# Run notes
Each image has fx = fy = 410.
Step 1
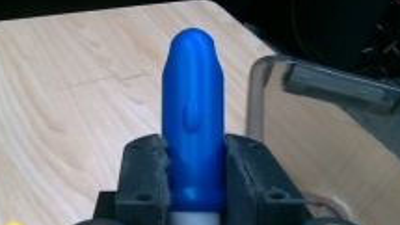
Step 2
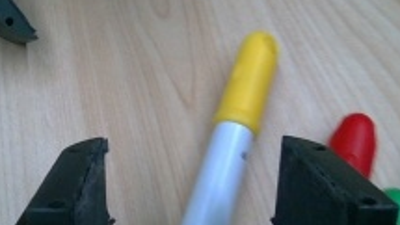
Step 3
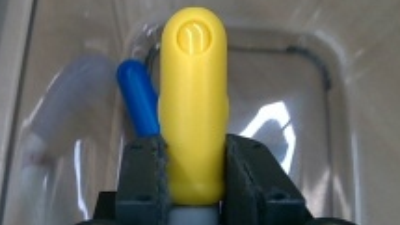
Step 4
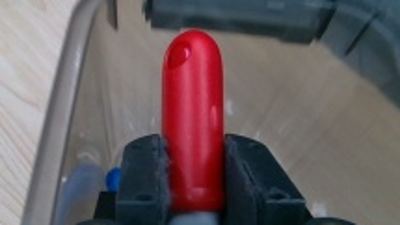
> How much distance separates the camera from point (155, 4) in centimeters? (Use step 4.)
approximately 21.0cm
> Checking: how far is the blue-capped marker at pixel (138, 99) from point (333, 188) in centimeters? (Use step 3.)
approximately 11.3cm
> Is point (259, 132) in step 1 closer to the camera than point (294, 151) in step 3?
no
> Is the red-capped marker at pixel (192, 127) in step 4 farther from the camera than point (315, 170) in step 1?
no
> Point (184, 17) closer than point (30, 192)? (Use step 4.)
no
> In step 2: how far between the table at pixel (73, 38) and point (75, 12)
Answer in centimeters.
approximately 1.5cm
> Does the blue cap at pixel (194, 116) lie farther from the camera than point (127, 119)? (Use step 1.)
no
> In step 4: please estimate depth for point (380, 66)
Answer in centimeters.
approximately 21.1cm
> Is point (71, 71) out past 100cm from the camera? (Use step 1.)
no
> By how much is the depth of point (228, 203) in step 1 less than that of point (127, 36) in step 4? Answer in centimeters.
12.4cm
